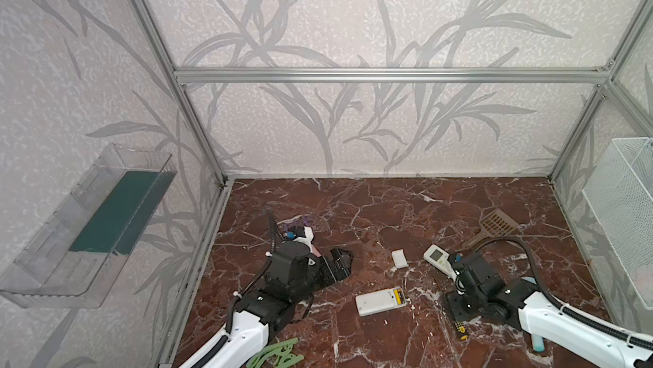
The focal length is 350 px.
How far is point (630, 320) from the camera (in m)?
0.930
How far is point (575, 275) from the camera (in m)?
1.000
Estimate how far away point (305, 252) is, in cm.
65.0
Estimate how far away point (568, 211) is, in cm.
121.0
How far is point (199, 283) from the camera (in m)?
0.994
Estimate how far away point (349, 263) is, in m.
0.775
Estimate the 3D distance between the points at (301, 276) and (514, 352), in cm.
57.8
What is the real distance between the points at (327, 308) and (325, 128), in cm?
56.8
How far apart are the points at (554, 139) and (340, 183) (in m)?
0.743
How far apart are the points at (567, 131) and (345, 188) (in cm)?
76.3
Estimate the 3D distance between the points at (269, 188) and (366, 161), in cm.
35.0
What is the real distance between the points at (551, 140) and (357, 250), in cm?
75.6
